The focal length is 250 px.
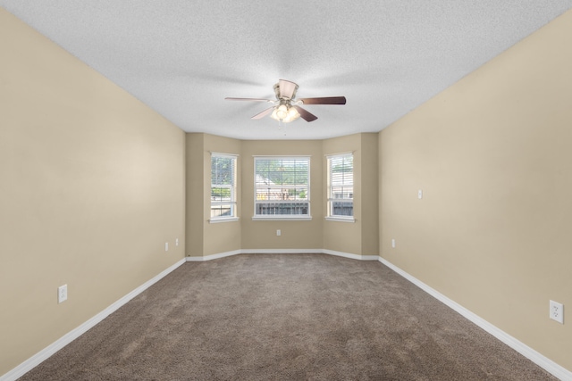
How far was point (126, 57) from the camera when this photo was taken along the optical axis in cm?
217

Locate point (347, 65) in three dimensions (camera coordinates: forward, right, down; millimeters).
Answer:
(2273, 551, -1125)

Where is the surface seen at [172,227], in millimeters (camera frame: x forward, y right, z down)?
(4152, -1872, 617)

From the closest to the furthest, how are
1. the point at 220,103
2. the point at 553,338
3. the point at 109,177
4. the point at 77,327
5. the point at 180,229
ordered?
the point at 553,338 < the point at 77,327 < the point at 109,177 < the point at 220,103 < the point at 180,229

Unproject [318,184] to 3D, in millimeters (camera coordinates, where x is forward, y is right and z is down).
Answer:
(5348, 690, -132)

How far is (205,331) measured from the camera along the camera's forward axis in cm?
228

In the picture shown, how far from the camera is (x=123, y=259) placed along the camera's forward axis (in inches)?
113

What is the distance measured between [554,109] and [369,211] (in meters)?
3.21

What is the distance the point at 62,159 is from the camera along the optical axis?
2.04 m

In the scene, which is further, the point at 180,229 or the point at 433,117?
the point at 180,229

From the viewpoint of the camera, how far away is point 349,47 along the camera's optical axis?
2.00 meters

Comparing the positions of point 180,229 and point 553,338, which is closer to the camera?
point 553,338

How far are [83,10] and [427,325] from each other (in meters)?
3.65

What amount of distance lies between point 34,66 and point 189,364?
2426mm

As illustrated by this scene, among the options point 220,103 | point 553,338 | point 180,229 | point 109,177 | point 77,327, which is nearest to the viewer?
point 553,338

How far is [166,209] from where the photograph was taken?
3.96 metres

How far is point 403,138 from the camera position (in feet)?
12.6

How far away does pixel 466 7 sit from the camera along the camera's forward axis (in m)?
1.59

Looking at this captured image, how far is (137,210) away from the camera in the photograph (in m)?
3.14

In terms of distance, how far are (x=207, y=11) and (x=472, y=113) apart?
2484 millimetres

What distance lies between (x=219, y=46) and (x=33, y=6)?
1132mm

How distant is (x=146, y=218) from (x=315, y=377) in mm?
2777

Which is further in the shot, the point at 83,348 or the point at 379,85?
the point at 379,85
